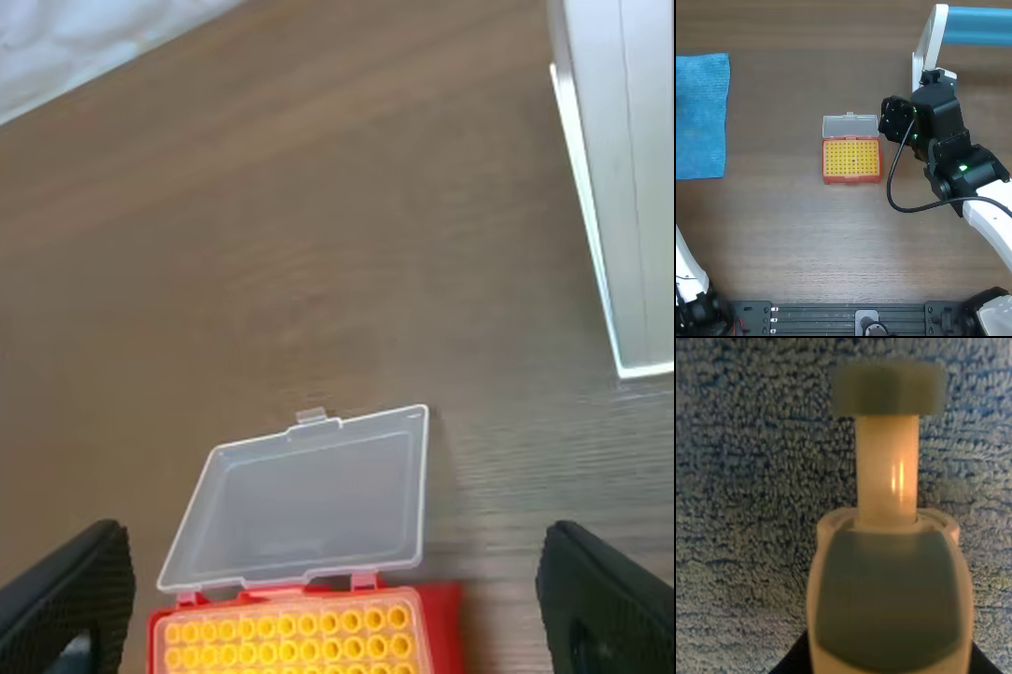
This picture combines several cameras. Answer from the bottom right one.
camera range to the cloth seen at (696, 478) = 3.2in
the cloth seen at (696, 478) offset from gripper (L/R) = left 1.9in
